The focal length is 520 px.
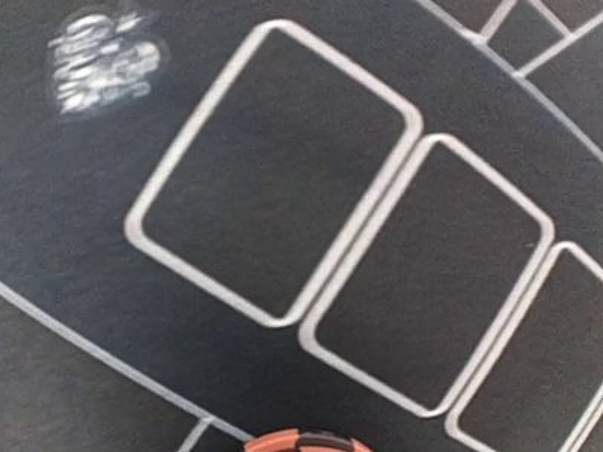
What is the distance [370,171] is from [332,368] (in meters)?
0.036

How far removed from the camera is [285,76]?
0.087 m

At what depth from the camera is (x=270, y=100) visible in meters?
0.087

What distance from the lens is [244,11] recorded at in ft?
0.281

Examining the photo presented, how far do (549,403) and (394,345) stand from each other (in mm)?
40

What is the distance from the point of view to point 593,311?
3.91 inches

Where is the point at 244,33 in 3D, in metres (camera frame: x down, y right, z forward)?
(-0.033, -0.010, 0.086)

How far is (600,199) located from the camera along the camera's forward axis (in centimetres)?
9.8

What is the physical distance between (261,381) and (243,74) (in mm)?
54

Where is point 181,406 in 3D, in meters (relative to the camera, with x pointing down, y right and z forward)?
(0.032, -0.021, 0.087)

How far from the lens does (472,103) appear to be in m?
0.093

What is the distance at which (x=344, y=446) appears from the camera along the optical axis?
8.7 centimetres

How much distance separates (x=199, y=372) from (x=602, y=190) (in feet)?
0.293

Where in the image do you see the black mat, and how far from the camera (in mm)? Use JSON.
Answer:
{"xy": [52, 413], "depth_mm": 83}

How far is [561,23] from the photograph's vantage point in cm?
9.5
